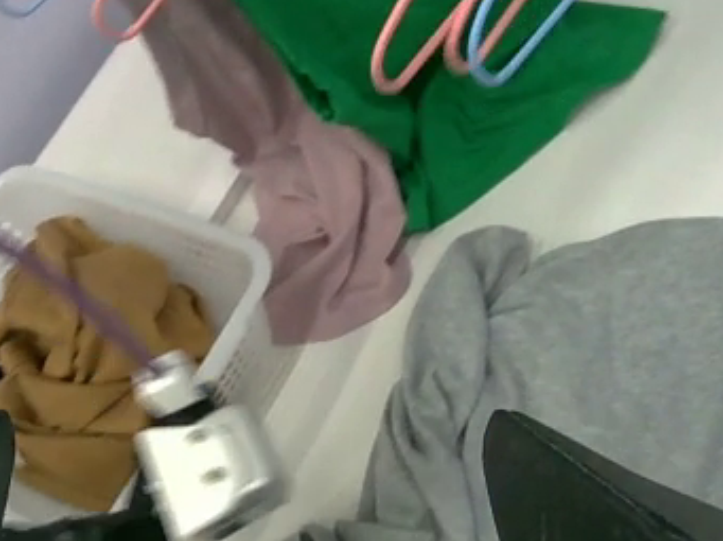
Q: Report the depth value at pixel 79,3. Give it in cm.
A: 97.6
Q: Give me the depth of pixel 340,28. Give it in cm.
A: 59.0
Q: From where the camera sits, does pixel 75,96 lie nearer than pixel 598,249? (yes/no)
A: no
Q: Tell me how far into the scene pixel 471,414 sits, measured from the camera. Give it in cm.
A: 55.3
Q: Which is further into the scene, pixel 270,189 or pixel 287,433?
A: pixel 270,189
